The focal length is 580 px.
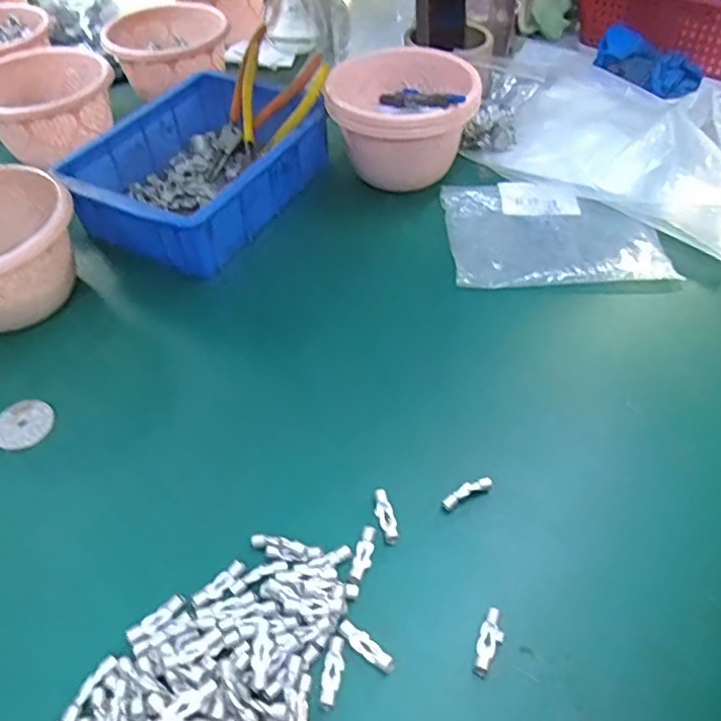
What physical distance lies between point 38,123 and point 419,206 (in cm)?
40.1

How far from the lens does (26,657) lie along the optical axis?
1.110ft

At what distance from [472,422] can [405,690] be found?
18.7cm

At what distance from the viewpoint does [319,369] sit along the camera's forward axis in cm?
48.0

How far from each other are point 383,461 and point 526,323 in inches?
7.13

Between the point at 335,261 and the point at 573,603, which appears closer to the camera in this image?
the point at 573,603

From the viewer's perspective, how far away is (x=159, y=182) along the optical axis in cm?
62.6

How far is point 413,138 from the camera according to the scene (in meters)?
0.555

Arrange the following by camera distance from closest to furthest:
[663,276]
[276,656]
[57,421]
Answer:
[276,656], [57,421], [663,276]

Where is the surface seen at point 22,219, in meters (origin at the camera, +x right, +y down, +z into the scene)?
(-0.311, -0.130, 0.534)

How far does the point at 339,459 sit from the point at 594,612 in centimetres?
18.6

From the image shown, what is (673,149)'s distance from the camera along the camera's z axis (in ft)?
1.947

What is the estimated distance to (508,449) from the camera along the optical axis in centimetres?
41.3

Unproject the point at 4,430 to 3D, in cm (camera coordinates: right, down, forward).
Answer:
(-26.5, 5.2, 43.2)

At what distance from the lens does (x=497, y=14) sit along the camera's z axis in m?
0.689

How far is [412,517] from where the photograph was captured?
37.8 centimetres

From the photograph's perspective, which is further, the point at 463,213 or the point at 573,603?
the point at 463,213

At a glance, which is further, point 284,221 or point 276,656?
point 284,221

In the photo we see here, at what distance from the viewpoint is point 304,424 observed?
0.438 metres

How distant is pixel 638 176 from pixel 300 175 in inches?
13.71

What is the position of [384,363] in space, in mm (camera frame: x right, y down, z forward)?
(19, 2, 475)

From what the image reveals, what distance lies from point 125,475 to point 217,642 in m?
0.149

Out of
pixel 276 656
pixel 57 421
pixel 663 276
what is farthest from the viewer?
pixel 663 276
